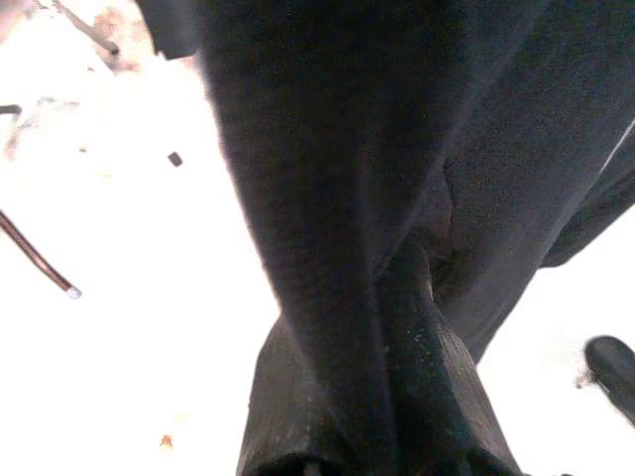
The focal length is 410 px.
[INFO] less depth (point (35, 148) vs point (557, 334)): Point (557, 334)
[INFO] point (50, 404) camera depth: 779 mm
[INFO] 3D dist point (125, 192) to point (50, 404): 455 mm
